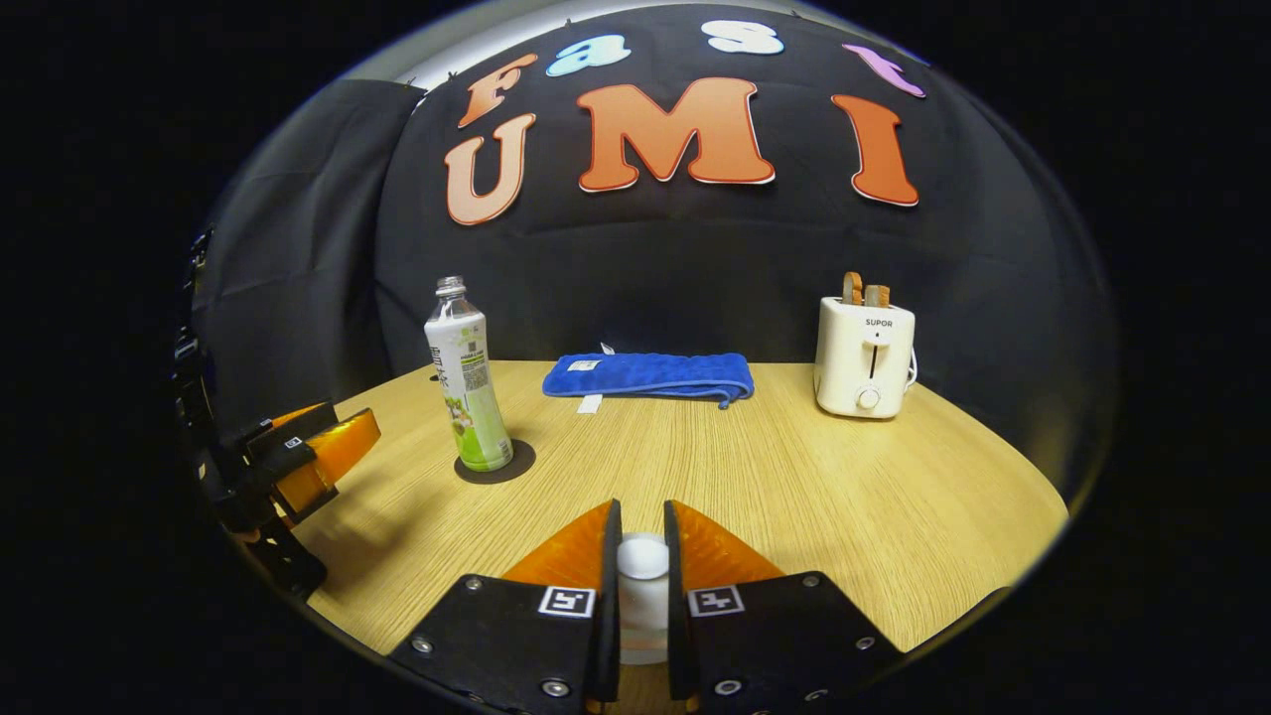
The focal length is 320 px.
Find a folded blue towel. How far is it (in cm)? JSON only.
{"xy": [650, 375], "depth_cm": 50.5}
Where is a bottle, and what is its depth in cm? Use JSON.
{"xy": [467, 382], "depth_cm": 24.8}
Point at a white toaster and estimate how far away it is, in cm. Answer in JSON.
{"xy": [862, 356], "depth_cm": 33.8}
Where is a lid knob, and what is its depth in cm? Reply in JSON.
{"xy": [642, 556], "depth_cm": 10.1}
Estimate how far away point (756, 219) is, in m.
0.492
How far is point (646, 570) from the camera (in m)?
0.094
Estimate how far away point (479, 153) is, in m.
0.509
